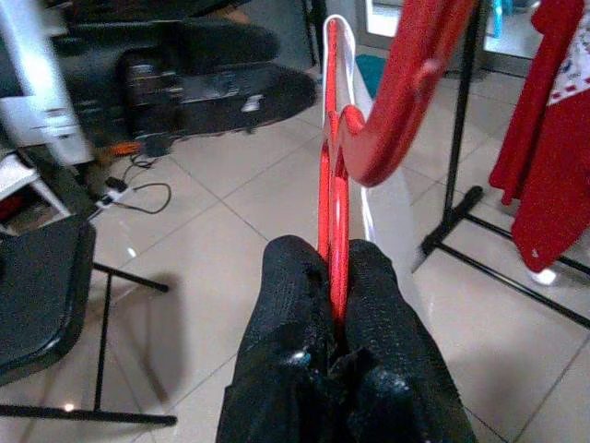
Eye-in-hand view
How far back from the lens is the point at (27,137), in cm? Approximately 14.5 cm
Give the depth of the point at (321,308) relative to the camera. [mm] Approximately 67 mm
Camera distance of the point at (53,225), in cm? Approximately 89.1 cm
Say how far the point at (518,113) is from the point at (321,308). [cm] Approximately 87.8 cm
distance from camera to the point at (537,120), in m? Approximately 0.730 m
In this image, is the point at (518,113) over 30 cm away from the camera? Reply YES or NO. YES
